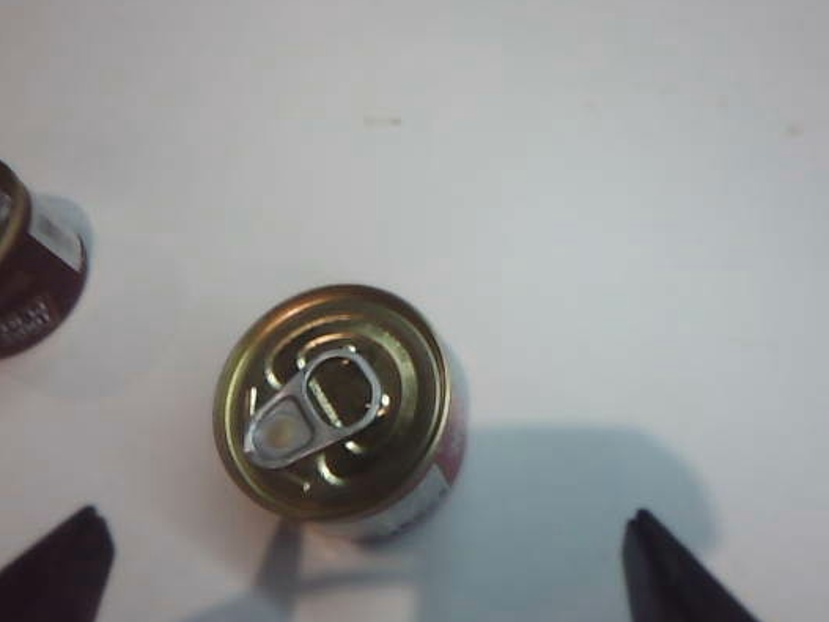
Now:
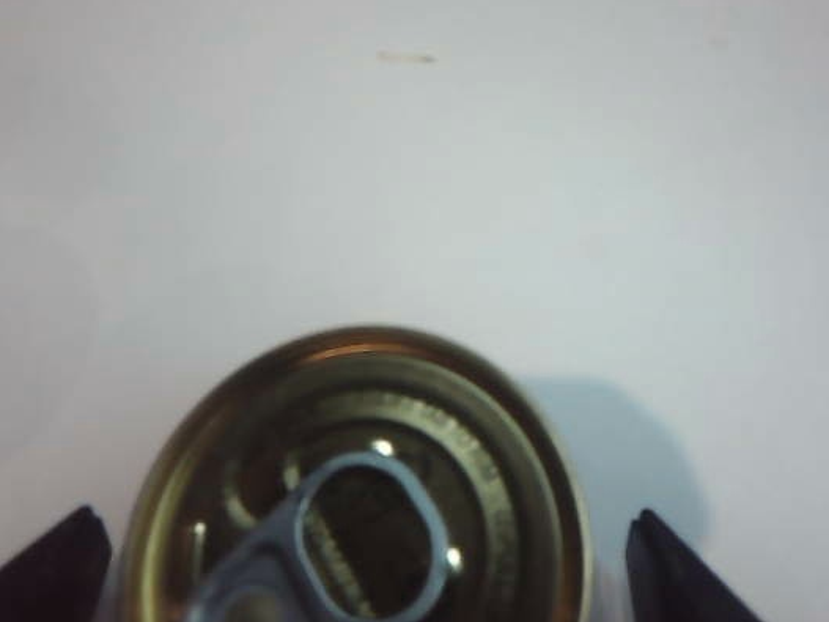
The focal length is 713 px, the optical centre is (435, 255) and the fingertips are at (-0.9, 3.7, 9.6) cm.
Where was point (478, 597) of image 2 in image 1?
[396, 416]
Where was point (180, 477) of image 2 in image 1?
[244, 362]
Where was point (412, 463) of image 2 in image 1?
[364, 355]
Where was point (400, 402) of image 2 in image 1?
[359, 324]
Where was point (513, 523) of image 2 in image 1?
[415, 381]
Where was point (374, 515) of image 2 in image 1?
[345, 381]
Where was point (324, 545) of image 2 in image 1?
[318, 395]
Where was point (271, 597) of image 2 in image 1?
[290, 420]
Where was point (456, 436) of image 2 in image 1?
[389, 341]
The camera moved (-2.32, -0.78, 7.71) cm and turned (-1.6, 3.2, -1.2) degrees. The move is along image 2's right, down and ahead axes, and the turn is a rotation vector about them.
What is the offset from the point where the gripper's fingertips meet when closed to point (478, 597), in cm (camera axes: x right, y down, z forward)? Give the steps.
Match in image 1: (396, 416)
Lens distortion: small
Corrected for the turn = (396, 416) rotated by (1.6, -3.2, 1.2) degrees = (353, 395)
Shift in y = 395 - 597 = -202 px
Pixels from centre = 395 - 255 = 140 px
Depth = (focal length * move down - pixels from centre * move ahead) / shift = (713 * (-0.78) - 140 * 7.71) / (-202) = (-556.14 - 1079.4) / (-202) = -1635.54 / (-202) = 8.1 cm
Right of the camera = (x - centre x) * depth / focal length = (478 - 435) * 8.1 / 713 = 0.5 cm
Down from the camera = (y - centre y) * depth / focal length = (597 - 255) * 8.1 / 713 = 3.9 cm
From the fingertips = (right, down, depth) - fingertips = (0.5, 3.9, 8.1) - (-0.9, 3.7, 9.6) = (1.4, 0.2, -1.5) cm
Between the fingers? yes
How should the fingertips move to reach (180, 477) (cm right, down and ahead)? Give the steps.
Match in image 1: (244, 362)
Lens distortion: small
Corrected for the turn = (244, 362) rotated by (1.6, -3.2, 1.2) degrees = (199, 339)
Shift in y = 339 - 477 = -138 px
Pixels from centre = 339 - 255 = 84 px
Depth = (focal length * move down - pixels from centre * move ahead) / shift = (713 * (-0.78) - 84 * 7.71) / (-138) = (-556.14 - 647.64) / (-138) = -1203.78 / (-138) = 8.7 cm
Right of the camera = (x - centre x) * depth / focal length = (180 - 435) * 8.7 / 713 = -3.1 cm
Down from the camera = (y - centre y) * depth / focal length = (477 - 255) * 8.7 / 713 = 2.7 cm
From the fingertips = (right, down, depth) - fingertips = (-3.1, 2.7, 8.7) - (-0.9, 3.7, 9.6) = (-2.2, -1.0, -0.9) cm
Between the fingers? maybe
